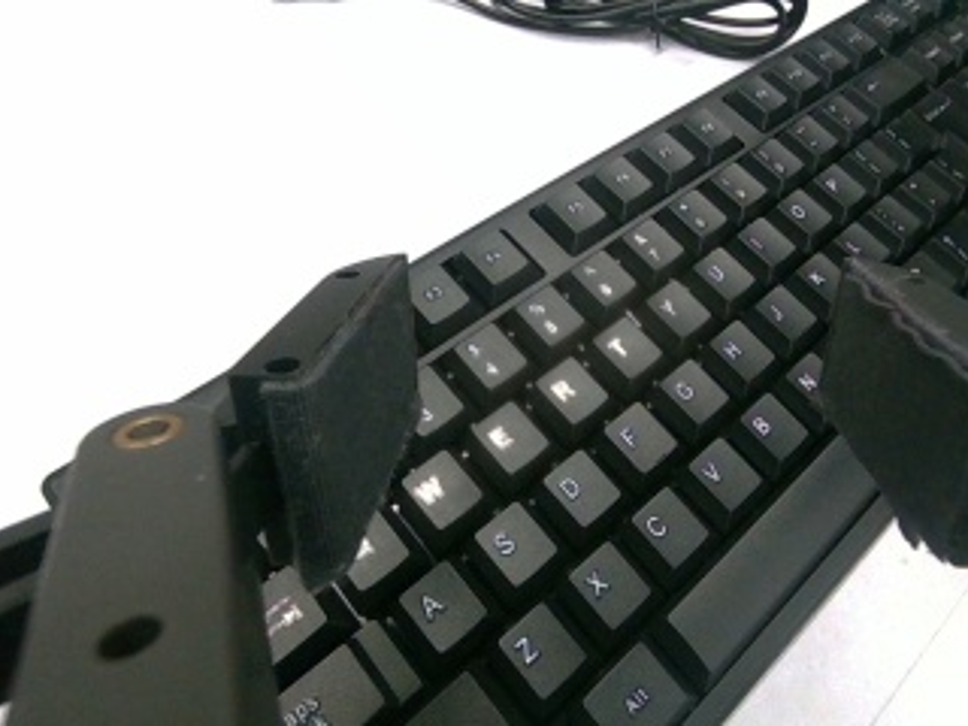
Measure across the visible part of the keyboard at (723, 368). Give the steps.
Actual size ≈ 12.1 cm
Edges: (518, 201), (876, 493)
Size in the image = √((876 - 518)² + (493 - 201)²) = 462 px
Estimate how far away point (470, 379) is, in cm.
15.4
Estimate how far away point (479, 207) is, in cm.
20.6
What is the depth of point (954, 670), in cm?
15.8
